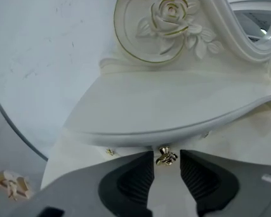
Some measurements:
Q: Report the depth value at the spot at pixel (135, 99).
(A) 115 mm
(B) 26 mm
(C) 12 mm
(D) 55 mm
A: (A)
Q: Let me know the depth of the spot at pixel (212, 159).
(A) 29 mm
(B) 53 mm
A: (B)
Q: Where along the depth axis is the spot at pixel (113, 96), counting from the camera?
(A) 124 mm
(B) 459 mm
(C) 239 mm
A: (A)
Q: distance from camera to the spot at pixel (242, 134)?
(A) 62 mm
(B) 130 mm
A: (B)
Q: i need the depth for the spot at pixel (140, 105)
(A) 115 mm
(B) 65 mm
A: (A)
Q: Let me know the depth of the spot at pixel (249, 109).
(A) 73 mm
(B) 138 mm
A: (A)
